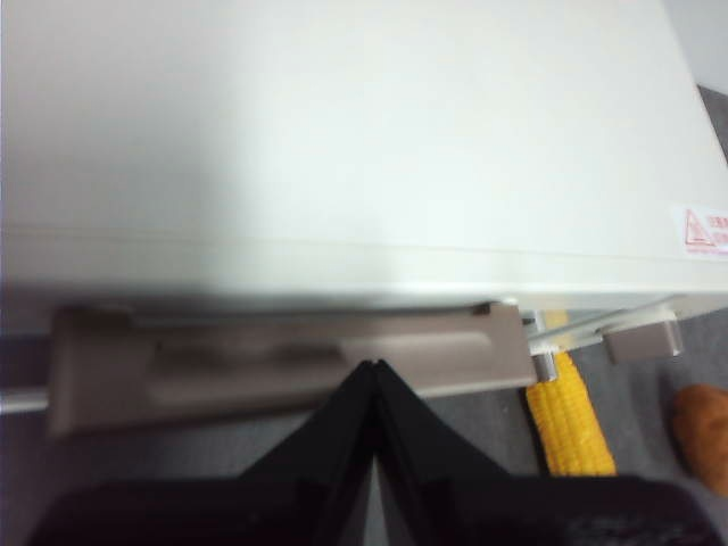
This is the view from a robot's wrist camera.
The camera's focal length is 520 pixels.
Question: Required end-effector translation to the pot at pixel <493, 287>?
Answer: This photo doesn't show any pot.

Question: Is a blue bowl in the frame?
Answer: no

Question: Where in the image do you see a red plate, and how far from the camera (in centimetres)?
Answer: I can't see the red plate here.

Question: Point to a yellow corn cob, then give the depth in centimetres.
Answer: <568, 414>, 38.0 cm

